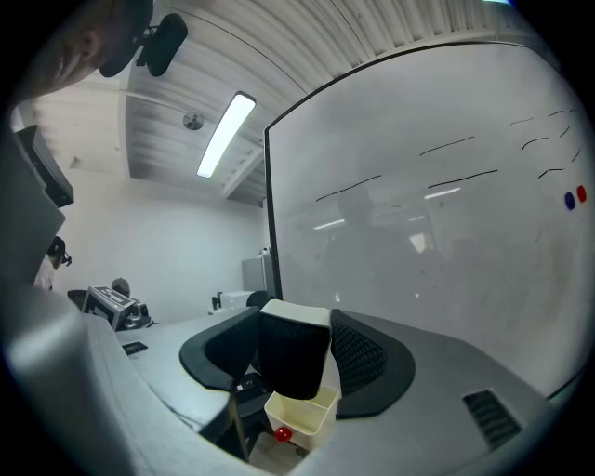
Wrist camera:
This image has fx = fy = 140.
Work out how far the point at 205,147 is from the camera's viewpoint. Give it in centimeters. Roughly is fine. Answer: About 160 cm.
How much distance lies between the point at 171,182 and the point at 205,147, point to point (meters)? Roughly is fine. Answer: About 0.97 m.
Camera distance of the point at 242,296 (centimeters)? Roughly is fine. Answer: About 155 cm.
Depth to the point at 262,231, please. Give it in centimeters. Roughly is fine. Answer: About 309 cm.
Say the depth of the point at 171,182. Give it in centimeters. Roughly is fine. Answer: About 185 cm.
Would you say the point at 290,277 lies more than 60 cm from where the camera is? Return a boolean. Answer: False
